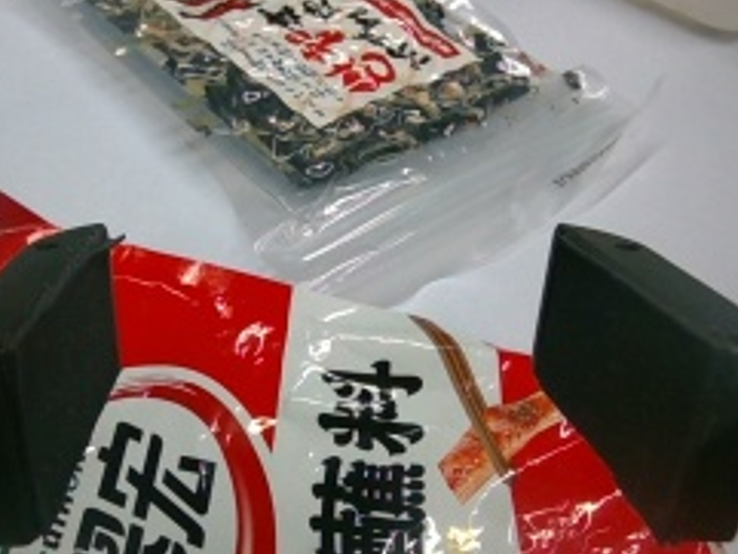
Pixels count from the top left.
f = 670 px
Give the depth of point (381, 160) relative to the camera. Round it.
0.25 m
Not the pixel distance, the real one: how far is point (381, 160) from point (396, 148)? Round it.
0.01 m
Could you estimate how far point (531, 68) is from the camera? Round it.
0.31 m
Looking at this photo, what's the depth of point (274, 292)? Round it.
0.19 m
